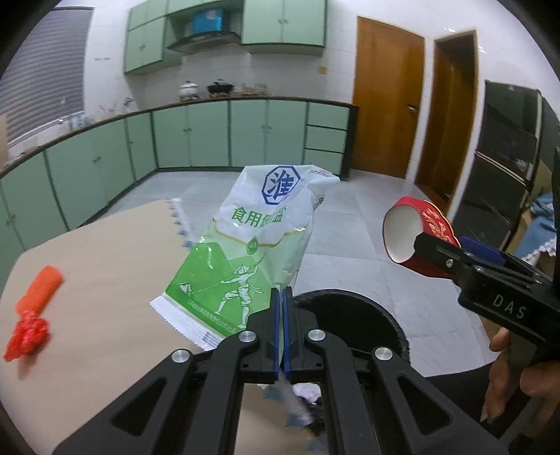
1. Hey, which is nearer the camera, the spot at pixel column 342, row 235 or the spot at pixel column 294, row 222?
the spot at pixel column 294, row 222
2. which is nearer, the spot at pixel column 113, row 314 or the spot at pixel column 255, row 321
the spot at pixel column 255, row 321
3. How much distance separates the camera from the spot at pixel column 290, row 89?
196.0 cm
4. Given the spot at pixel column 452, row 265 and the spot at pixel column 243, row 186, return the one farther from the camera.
the spot at pixel column 243, row 186
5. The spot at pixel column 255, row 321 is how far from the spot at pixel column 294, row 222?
6.7 cm
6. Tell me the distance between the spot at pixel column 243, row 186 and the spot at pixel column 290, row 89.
239.9 cm
